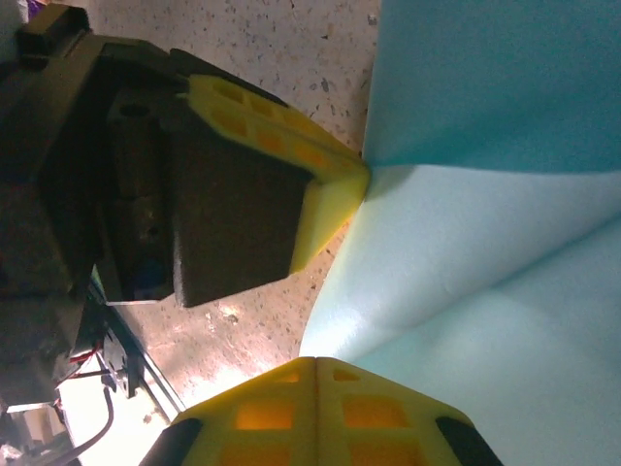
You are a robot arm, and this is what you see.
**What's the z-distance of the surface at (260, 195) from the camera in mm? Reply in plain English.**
Relative to the camera, the surface at (260, 195) sits at a depth of 94 mm.

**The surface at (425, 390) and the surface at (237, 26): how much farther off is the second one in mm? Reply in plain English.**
The surface at (237, 26) is more remote from the camera than the surface at (425, 390) by 32 mm.

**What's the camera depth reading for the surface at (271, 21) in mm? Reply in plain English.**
The surface at (271, 21) lies at roughly 150 mm from the camera.

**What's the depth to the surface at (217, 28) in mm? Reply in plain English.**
The photo places the surface at (217, 28) at a depth of 175 mm.

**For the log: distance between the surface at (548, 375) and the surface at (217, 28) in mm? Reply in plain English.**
The distance of the surface at (548, 375) from the surface at (217, 28) is about 187 mm.

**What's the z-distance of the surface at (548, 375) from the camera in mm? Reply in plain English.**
Looking through the camera, the surface at (548, 375) is about 102 mm away.

